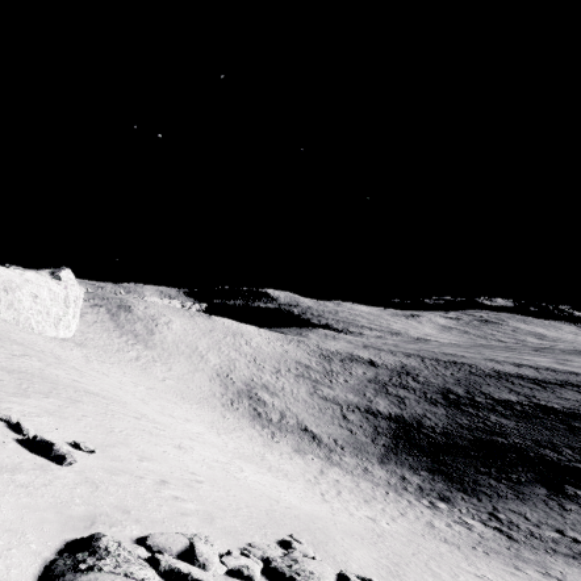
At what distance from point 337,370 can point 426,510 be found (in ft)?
146

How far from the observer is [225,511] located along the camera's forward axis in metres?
12.4

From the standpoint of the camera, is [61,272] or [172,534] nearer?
[172,534]

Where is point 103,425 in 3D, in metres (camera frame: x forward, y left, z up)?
(15.39, 7.10, -5.16)

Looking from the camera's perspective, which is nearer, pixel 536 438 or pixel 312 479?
pixel 312 479

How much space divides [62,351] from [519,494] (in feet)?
141

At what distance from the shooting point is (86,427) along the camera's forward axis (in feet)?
45.8

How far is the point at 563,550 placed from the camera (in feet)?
89.3

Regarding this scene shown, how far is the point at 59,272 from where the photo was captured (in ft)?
148

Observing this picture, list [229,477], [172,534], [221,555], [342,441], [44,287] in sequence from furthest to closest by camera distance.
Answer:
[342,441], [44,287], [229,477], [221,555], [172,534]

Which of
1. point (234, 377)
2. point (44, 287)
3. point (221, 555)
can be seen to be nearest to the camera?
point (221, 555)

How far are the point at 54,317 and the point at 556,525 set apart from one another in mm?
48596

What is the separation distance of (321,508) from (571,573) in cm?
1442

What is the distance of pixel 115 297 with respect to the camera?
250 feet

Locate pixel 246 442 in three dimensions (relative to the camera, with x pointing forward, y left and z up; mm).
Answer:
(39041, 4242, -14567)

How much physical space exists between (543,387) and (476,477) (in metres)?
42.1

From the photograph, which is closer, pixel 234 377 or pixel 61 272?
pixel 61 272

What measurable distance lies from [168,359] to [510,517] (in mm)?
42096

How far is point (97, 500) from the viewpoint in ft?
29.0

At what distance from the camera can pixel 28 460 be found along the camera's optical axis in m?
9.22

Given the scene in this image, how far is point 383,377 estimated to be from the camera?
76.2 meters

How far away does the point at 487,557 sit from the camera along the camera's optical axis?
2433 centimetres

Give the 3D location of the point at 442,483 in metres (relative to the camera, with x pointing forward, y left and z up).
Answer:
(40.64, -14.68, -18.93)
